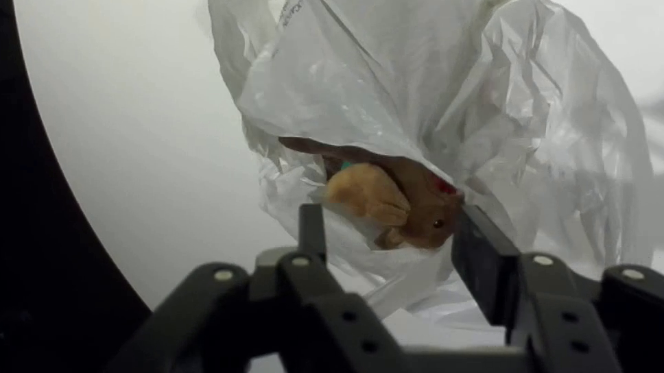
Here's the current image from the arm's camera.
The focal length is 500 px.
1. Tell me if point 88,195 is nearer to the camera than 100 cm. Answer in JSON.
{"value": true}
2. Find the distance between point 213,109 and the camera. Use centimetres. Answer in JSON.
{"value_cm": 55.3}
3. Checking: how far is point 324,291 from my camera right now (centimetres)? Answer in JSON.
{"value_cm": 11.2}
4. Which is closer: point 204,40, point 86,105? Answer in JSON.
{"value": "point 204,40"}
5. Estimate the real-world distance between point 86,105 and point 472,230. Use centimetres. Answer in JSON.
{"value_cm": 62.1}
6. From this vantage point, how far off is point 472,230 (centimetres)? Answer in JSON.
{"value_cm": 15.6}
